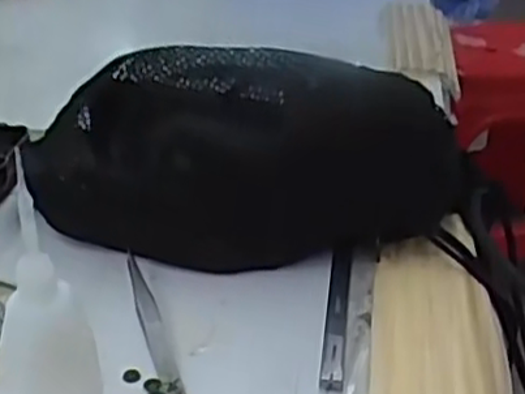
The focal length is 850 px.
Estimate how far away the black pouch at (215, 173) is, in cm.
49.2
